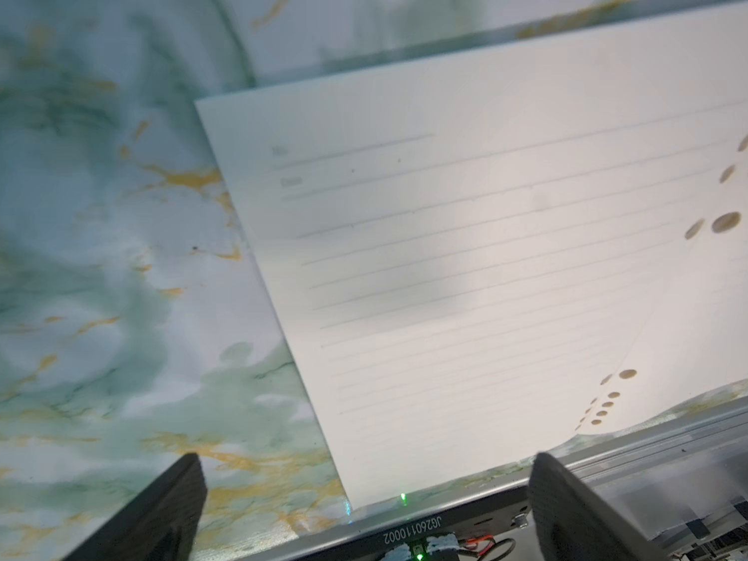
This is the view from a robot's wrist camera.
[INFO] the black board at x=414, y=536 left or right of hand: Right.
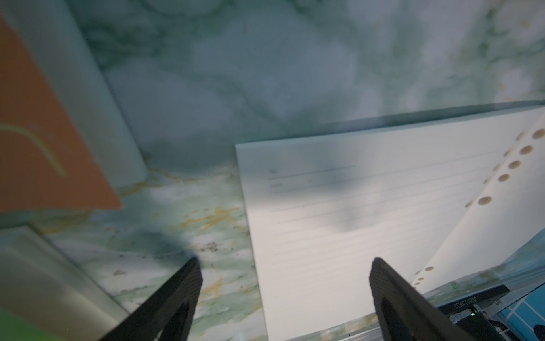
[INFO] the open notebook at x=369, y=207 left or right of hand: Right.
